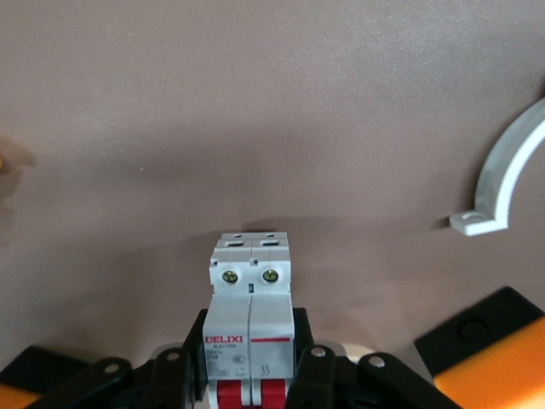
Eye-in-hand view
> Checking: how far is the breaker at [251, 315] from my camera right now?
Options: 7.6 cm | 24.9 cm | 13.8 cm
13.8 cm
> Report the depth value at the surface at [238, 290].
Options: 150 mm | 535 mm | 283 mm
150 mm
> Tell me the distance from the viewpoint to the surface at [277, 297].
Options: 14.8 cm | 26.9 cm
14.8 cm
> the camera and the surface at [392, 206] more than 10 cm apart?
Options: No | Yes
Yes
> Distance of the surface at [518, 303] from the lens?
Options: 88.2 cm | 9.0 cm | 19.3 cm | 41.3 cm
19.3 cm
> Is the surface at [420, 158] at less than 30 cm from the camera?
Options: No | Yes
Yes
